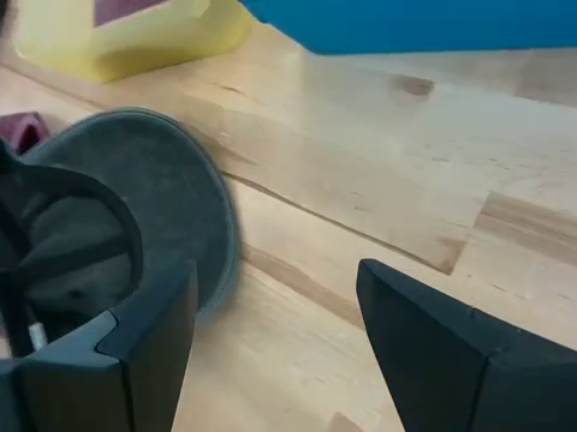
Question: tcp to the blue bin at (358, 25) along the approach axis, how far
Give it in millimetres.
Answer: About 114 millimetres.

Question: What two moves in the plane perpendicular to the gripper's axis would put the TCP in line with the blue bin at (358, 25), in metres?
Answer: 0.043 metres to the right / 0.077 metres up.

